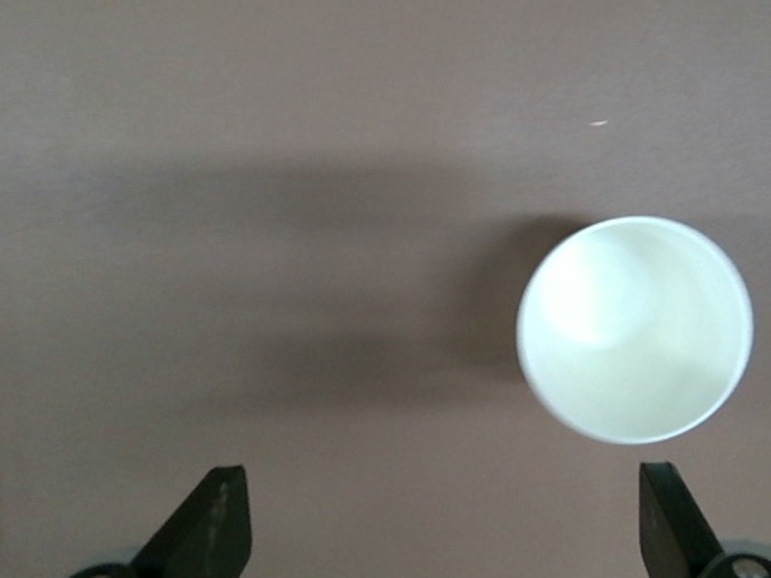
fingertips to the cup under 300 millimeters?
Yes.
